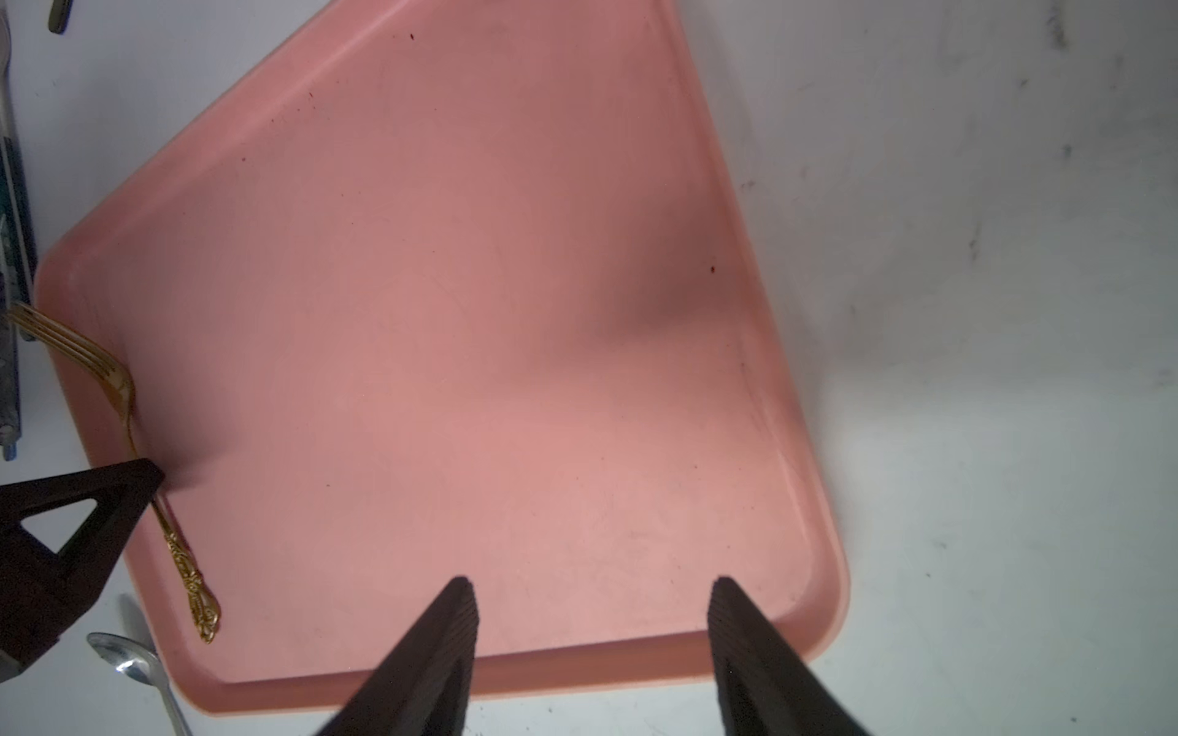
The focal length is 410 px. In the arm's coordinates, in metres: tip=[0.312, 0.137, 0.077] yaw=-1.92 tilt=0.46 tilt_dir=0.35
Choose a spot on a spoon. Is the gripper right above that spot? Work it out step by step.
Spoon: pixel (124, 652)
Going straight down, the gripper lands at: (645, 484)
Gap right in the image ≈ -0.354 m
Gap up in the image ≈ -0.157 m
Image right, in the arm's axes = (cos(yaw), sin(yaw)) = (cos(-1.92), sin(-1.92)) = (-0.342, -0.940)
Image up, in the arm's axes = (-sin(yaw), cos(yaw)) = (0.940, -0.342)
Move = gap right · image right + gap up · image up = -0.354 · (-0.342, -0.940) + (-0.157) · (0.940, -0.342) = (-0.027, 0.386) m
Goal = tip + move = (0.312, 0.137) + (-0.027, 0.386) = (0.285, 0.523) m
Length of the move = √((-0.027)² + 0.386²) = 0.387 m
Lined up (within 0.02 m)? 0.387 ≥ 0.02, so no
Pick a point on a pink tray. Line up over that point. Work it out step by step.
Pink tray: pixel (419, 284)
Going straight down, the gripper lands at: (645, 484)
Gap right in the image ≈ -0.098 m
Gap up in the image ≈ 0.072 m
Image right, in the arm's axes = (cos(yaw), sin(yaw)) = (cos(-1.92), sin(-1.92)) = (-0.342, -0.940)
Image up, in the arm's axes = (-sin(yaw), cos(yaw)) = (0.940, -0.342)
Move = gap right · image right + gap up · image up = -0.098 · (-0.342, -0.940) + 0.072 · (0.940, -0.342) = (0.101, 0.067) m
Goal = tip + move = (0.312, 0.137) + (0.101, 0.067) = (0.413, 0.204) m
Length of the move = √(0.101² + 0.067²) = 0.121 m
Lined up before moving (within 0.02 m)? 0.121 ≥ 0.02, so no
